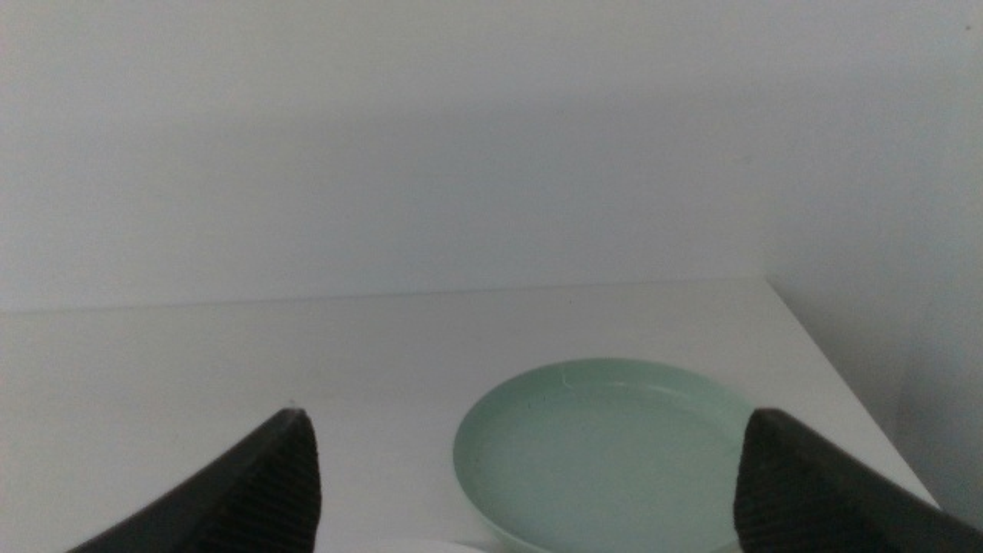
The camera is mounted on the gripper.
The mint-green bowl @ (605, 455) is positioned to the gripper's right.
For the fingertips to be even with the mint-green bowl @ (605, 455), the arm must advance 0.256m.
